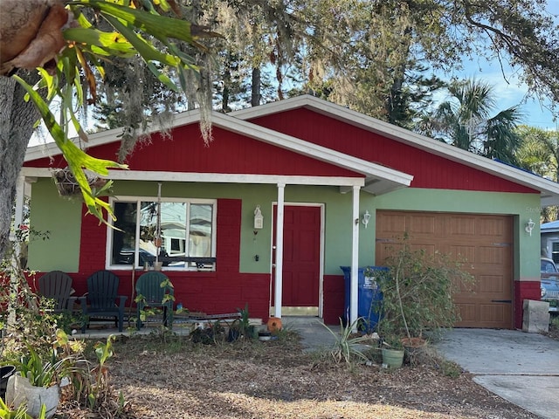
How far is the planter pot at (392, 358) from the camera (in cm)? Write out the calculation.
Opposite edges: (381, 355), (404, 355)
Actual size ~ 26.9 cm
Apparent size = 404 - 381 = 23 px
Focal length ~ 510 px
Distance from the camera = focal length * actual size / apparent size = 510 * 26.9 / 23 = 596.5 cm
